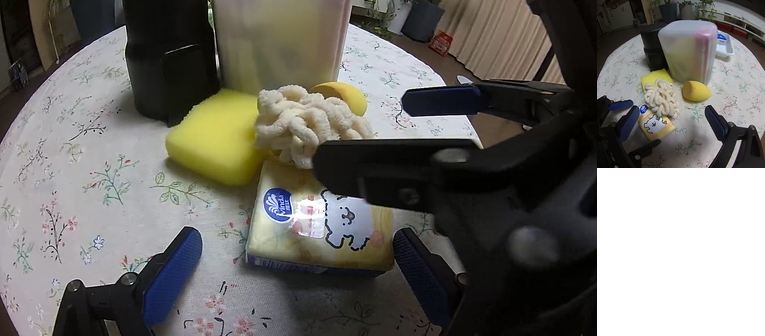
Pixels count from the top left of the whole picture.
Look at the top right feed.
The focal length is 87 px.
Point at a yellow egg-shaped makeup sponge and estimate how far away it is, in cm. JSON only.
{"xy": [696, 91], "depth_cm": 14.9}
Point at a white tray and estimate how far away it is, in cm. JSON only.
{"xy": [726, 50], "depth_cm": 25.4}
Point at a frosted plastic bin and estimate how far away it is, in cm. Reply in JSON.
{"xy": [688, 52], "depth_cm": 13.0}
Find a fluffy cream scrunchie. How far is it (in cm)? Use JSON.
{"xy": [662, 97], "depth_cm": 12.7}
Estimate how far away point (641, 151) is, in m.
0.085
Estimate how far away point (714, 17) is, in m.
1.142
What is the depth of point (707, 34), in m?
0.100
